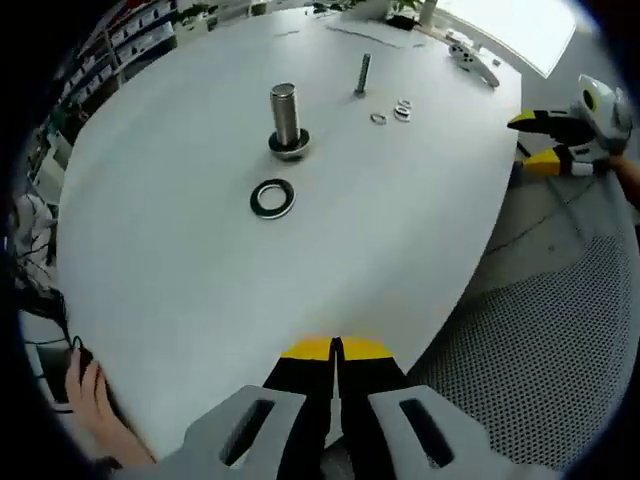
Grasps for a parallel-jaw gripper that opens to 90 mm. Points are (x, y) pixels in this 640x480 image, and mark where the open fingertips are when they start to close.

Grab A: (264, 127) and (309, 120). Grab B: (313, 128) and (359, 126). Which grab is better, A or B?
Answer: A

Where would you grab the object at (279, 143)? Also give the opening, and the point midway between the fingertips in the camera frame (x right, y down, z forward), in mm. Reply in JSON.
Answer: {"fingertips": [[249, 130], [323, 113]], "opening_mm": 60, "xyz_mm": [-36, -96, 142]}

